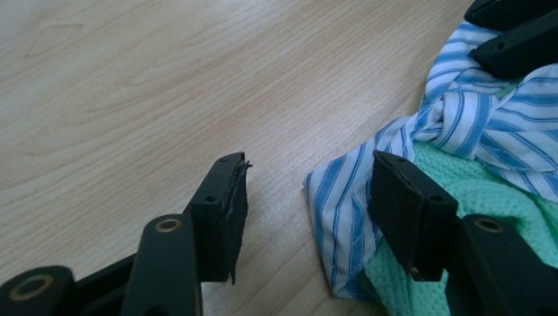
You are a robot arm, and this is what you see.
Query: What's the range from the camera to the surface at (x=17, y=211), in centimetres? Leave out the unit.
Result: 12
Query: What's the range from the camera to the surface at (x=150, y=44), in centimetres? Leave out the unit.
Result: 15
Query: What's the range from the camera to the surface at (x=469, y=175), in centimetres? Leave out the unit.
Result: 11
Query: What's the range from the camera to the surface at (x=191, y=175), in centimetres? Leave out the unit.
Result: 12
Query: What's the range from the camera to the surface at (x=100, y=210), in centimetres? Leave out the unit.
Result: 12
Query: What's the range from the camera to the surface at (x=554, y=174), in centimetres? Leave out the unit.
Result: 10
